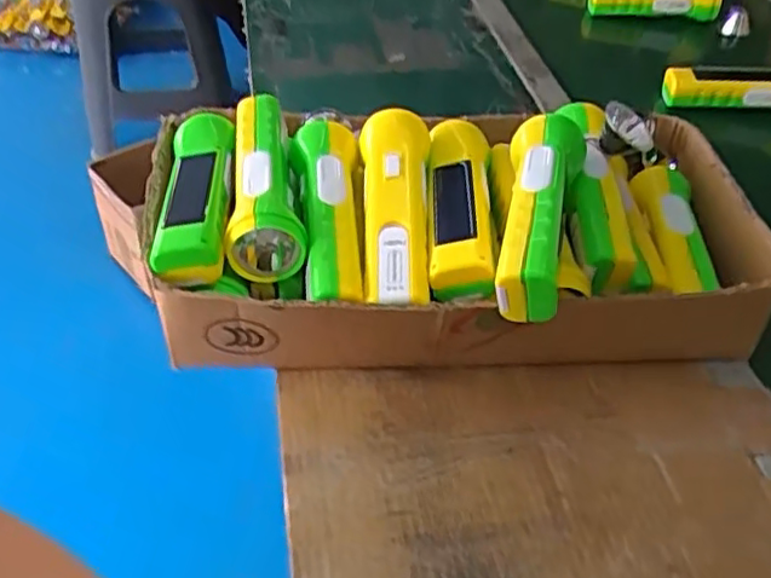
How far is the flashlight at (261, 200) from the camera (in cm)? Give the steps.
Edges: (265, 93), (265, 284)
Real span ≈ 13.7 cm
Span in the image = 284 - 93 = 191 px
Focal length ≈ 740 px
Depth = focal length · real span / span in the image = 740 · 13.7 / 191 = 53.1 cm
